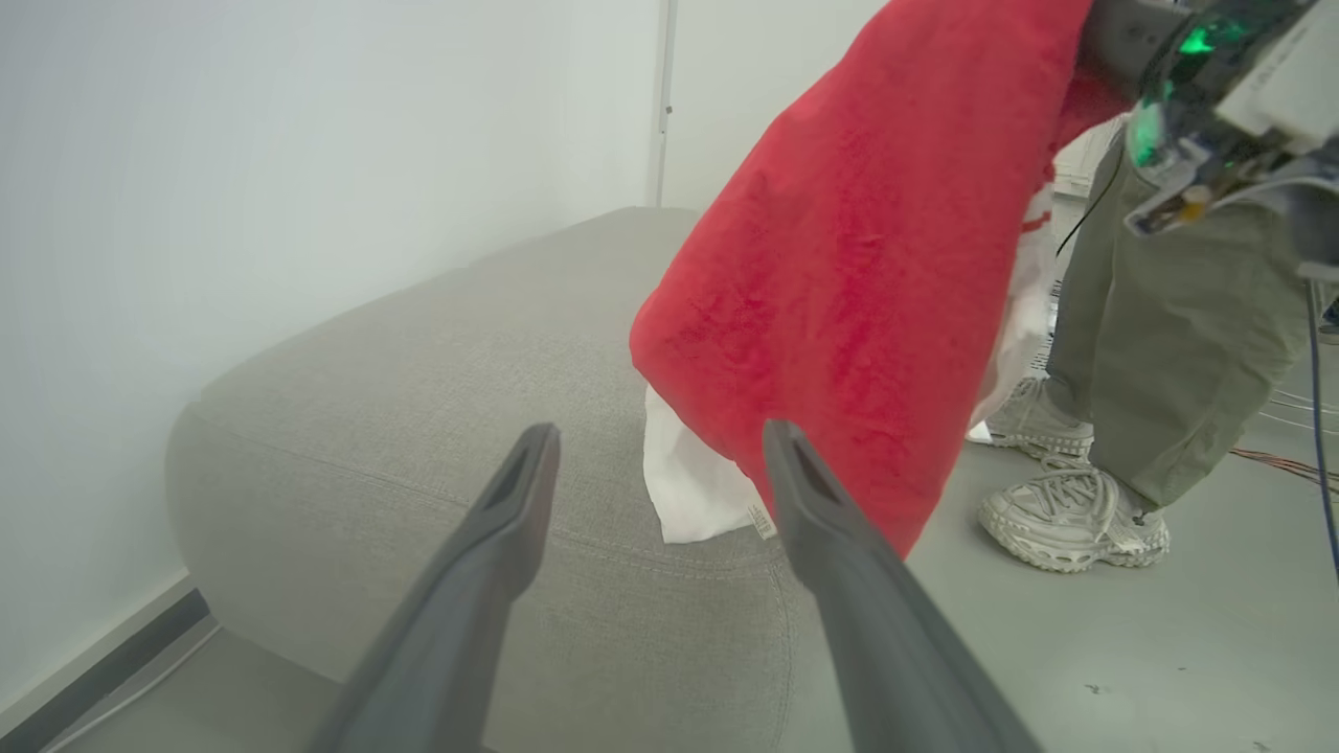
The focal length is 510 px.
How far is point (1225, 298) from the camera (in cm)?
52.4
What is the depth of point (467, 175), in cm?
86.2
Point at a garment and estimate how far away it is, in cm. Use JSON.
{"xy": [1178, 346], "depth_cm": 58.7}
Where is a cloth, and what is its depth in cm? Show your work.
Position in the image: (816, 322)
Opposite edges: (742, 166), (1006, 291)
Size in the image = √((1006 - 742)² + (291 - 166)²) = 292 px
True size ≈ 11.1 cm
Distance from the camera = focal length · true size / size in the image = 510 · 11.1 / 292 = 19.4 cm
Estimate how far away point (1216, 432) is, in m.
0.59
